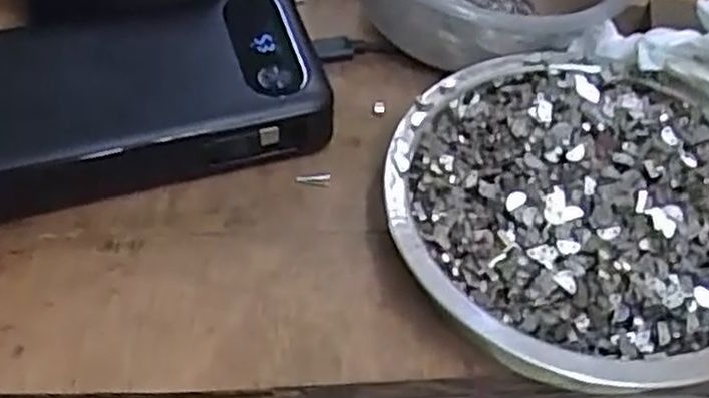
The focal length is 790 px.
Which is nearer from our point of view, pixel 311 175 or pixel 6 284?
pixel 6 284

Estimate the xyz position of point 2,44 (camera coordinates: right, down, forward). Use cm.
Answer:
(-12.6, -5.5, 28.2)

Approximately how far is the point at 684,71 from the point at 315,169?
12.8 cm

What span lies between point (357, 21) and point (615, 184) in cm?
12.3

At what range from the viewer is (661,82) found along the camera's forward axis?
0.882ft

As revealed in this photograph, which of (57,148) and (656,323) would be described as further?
(57,148)

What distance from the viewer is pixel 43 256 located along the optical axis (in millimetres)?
253

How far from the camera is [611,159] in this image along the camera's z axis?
249 millimetres

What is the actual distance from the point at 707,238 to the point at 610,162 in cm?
3.6

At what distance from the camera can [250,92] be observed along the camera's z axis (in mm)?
266

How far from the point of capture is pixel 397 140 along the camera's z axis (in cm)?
24.8

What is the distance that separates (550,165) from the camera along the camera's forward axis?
0.822 feet

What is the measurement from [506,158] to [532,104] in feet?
0.083

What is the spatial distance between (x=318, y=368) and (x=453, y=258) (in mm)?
51

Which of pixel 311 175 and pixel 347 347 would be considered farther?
pixel 311 175

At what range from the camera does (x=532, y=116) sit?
261 millimetres

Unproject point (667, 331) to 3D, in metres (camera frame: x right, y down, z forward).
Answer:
(0.089, 0.037, 0.226)

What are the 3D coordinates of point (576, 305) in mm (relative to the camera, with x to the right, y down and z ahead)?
(63, 30, 228)

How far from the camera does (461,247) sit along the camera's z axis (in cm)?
23.7

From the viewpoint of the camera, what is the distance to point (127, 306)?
24.0 centimetres

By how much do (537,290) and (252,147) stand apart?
10.6 centimetres
